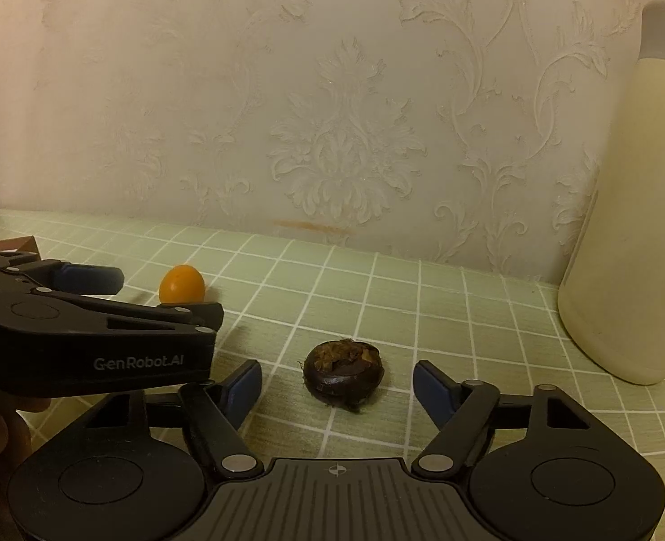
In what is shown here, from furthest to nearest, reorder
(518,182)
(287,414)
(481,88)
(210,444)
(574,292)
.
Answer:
(518,182) > (481,88) > (574,292) > (287,414) > (210,444)

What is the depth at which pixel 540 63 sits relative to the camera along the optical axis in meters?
0.195

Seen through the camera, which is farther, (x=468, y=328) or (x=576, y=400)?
(x=468, y=328)

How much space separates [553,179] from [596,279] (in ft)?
0.351

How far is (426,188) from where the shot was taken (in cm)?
27.7

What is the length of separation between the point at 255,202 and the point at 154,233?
4.33 inches

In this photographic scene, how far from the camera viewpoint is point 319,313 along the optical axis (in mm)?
221

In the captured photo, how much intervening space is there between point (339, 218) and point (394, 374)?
0.173 meters

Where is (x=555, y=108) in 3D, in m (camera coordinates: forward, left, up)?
(0.210, -0.184, 0.137)

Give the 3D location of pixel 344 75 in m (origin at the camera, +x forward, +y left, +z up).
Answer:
(0.244, -0.010, 0.162)

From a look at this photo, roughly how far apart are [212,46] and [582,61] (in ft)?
1.075

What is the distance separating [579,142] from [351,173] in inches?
8.24

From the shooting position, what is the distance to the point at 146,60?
264 mm

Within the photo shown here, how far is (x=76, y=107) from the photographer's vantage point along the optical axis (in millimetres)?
304

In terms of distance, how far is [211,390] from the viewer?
0.314 ft

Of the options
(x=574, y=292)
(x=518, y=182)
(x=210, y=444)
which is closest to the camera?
(x=210, y=444)

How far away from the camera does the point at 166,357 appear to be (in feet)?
0.294

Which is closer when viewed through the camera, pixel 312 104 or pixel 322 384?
pixel 322 384

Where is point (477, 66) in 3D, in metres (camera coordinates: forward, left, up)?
(0.214, -0.114, 0.164)

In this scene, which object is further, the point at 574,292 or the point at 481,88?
the point at 481,88

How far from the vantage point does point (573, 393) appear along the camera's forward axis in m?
0.160

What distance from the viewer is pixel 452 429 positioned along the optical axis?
0.223 ft

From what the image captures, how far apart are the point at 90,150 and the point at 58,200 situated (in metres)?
0.135
